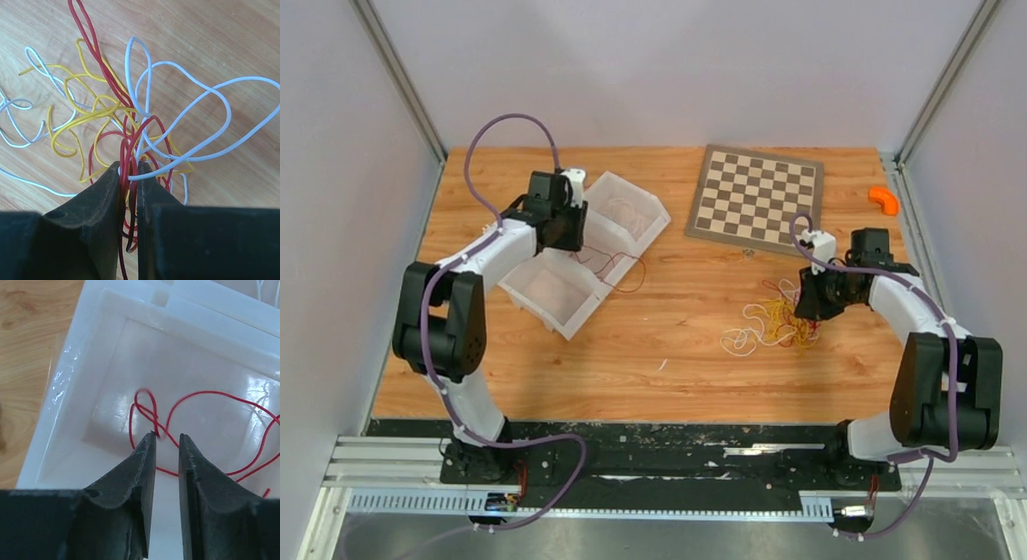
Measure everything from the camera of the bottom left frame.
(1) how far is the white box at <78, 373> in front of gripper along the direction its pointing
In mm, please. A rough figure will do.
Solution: 17 millimeters
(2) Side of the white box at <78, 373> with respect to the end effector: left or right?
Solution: Left
